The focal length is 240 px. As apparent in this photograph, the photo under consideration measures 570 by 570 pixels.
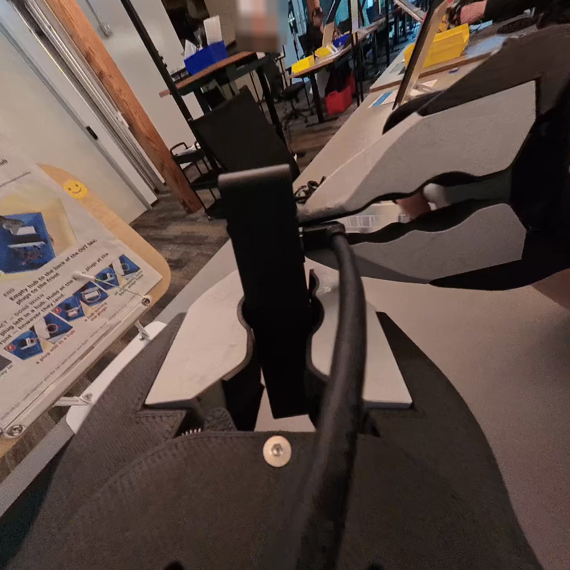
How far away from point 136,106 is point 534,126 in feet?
10.505

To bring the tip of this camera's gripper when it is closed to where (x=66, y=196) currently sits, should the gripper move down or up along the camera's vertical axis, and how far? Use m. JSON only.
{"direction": "up", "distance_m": 0.109}

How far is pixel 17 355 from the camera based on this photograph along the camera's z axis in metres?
0.282

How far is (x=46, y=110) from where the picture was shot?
277.7 centimetres

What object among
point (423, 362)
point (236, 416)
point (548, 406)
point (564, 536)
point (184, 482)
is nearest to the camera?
point (184, 482)

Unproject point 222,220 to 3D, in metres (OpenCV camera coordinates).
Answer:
(-0.681, -0.707, 2.607)

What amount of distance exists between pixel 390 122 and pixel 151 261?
387mm

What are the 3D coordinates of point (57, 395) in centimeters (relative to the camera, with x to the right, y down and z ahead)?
(-27.6, 13.5, 29.0)

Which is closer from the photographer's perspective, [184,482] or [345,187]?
[184,482]

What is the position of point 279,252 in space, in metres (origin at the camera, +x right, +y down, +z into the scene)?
(-0.002, -0.011, 0.082)

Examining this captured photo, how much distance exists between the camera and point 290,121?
462.8 centimetres

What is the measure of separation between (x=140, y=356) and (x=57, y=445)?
1.759 ft

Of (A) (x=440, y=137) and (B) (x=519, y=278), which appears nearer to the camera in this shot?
(A) (x=440, y=137)

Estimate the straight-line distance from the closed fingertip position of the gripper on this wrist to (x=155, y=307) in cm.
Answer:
204.0

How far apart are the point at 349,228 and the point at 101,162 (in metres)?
4.174

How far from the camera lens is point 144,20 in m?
3.854

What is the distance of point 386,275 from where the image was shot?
104 millimetres

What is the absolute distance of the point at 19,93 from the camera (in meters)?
2.586

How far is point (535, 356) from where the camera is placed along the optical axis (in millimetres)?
275

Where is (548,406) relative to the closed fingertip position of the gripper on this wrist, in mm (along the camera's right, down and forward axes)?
(268, 132, 99)

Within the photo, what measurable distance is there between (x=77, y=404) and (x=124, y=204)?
4.050 meters

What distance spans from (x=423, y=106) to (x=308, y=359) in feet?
0.315

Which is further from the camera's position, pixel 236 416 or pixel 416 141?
pixel 236 416

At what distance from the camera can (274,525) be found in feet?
0.133

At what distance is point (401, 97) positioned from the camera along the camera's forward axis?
80.3 centimetres

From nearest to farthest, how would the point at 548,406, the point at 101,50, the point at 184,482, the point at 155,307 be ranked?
the point at 184,482 → the point at 548,406 → the point at 155,307 → the point at 101,50

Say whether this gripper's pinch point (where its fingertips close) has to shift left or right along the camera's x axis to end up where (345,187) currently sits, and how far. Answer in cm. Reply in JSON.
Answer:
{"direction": "right", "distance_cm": 2.3}
